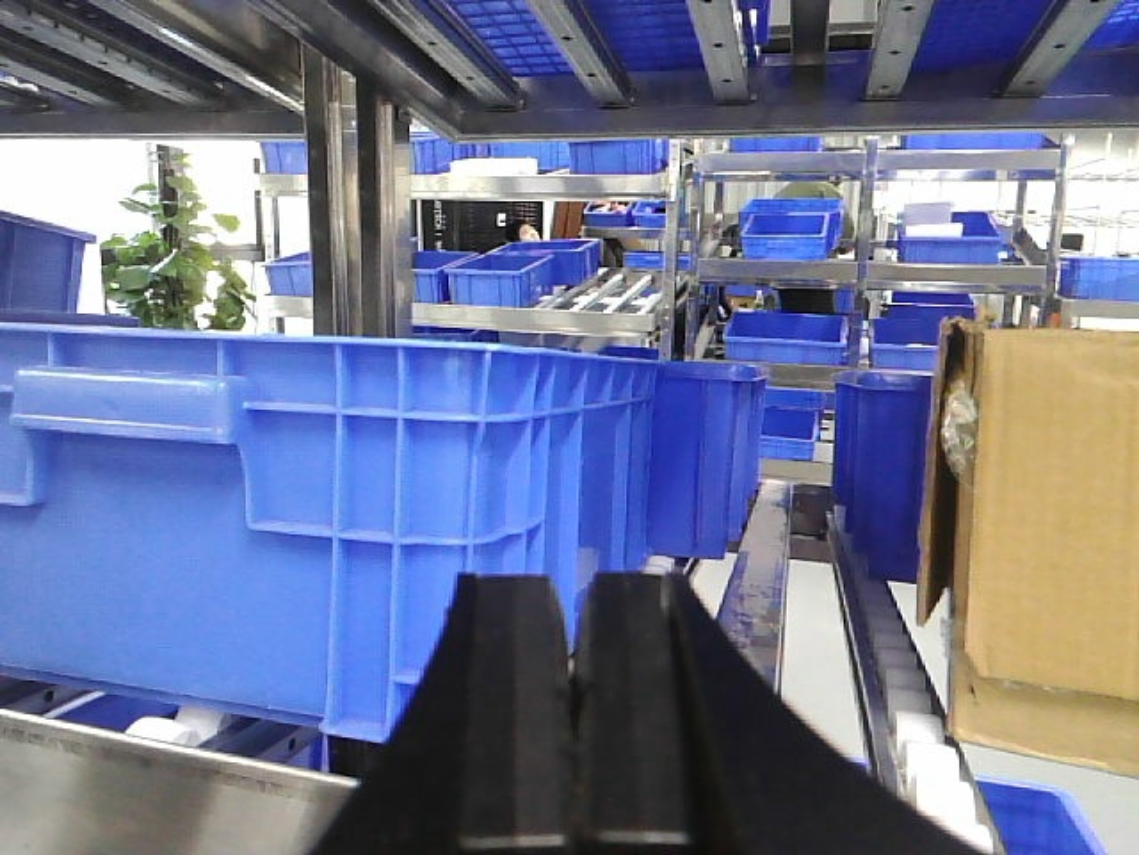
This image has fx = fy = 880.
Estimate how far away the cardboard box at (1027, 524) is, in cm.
39.4
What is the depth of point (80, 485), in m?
0.381
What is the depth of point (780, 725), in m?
0.080
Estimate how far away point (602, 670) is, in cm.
9.4
